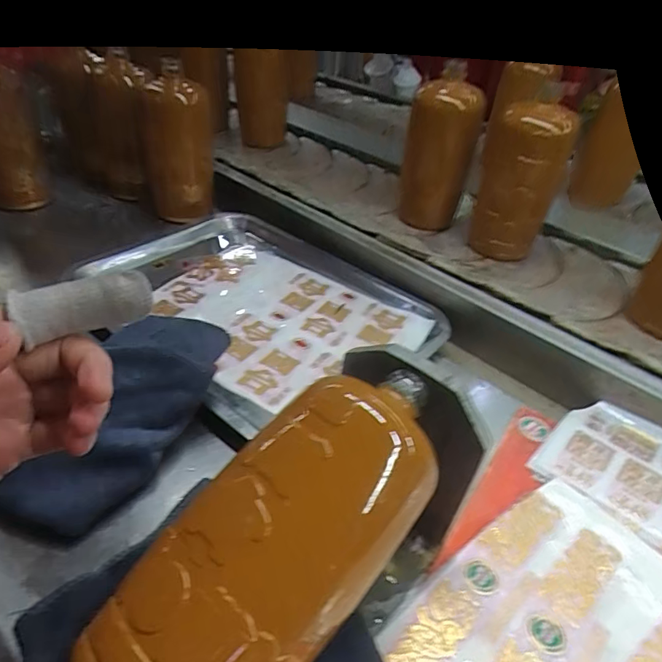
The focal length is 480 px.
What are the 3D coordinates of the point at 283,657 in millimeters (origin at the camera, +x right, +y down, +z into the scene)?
(-18, 124, 183)

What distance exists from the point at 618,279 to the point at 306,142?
1.932 ft

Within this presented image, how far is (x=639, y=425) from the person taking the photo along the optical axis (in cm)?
43.1

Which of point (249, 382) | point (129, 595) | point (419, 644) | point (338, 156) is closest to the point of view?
point (129, 595)

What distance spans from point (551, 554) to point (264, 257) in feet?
1.46

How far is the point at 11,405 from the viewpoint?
0.731 ft

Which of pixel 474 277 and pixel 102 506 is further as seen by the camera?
pixel 474 277

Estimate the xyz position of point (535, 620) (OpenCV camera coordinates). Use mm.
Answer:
(123, 174, 290)

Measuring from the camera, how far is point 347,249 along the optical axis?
24.02 inches

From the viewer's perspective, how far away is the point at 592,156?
2.374 ft

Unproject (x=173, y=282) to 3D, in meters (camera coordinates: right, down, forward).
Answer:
(-0.179, -0.055, 0.547)

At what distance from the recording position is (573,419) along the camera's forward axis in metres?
0.44

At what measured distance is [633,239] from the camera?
65.4cm

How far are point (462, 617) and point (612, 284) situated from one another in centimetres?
43.7

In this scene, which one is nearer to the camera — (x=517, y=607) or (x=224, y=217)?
(x=517, y=607)

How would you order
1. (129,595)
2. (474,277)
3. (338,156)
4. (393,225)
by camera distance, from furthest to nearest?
(338,156)
(393,225)
(474,277)
(129,595)

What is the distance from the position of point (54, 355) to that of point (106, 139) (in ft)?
1.62

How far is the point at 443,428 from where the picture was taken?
10.72 inches

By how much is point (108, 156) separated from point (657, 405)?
2.330 feet

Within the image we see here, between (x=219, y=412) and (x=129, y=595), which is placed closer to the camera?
(x=129, y=595)

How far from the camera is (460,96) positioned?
1.891 feet

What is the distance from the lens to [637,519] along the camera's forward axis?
0.36 m

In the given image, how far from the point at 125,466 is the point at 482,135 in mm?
540
